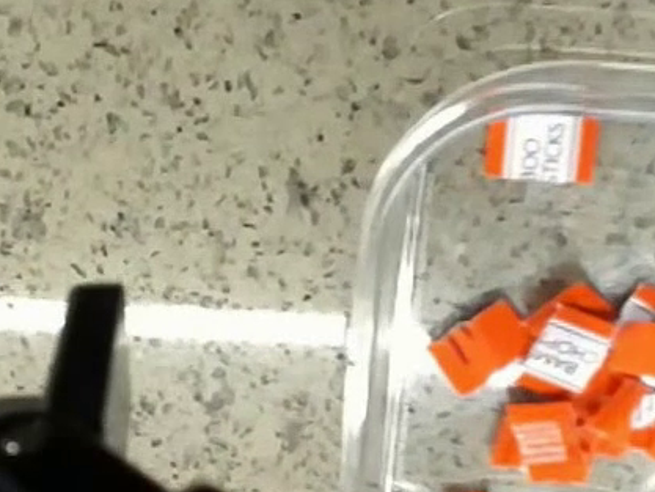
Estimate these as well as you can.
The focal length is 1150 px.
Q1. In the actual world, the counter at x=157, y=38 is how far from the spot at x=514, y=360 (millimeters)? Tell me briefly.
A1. ~137 mm

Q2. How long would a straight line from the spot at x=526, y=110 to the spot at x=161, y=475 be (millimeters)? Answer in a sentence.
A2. It's about 160 mm.

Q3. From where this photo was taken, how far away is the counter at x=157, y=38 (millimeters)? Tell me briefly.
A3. Depth: 312 mm.

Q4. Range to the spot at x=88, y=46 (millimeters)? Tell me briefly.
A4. Looks like 313 mm.

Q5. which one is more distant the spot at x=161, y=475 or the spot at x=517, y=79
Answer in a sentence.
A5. The spot at x=161, y=475 sits farther back.

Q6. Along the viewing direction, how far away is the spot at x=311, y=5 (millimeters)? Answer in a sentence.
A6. It's 308 mm away.

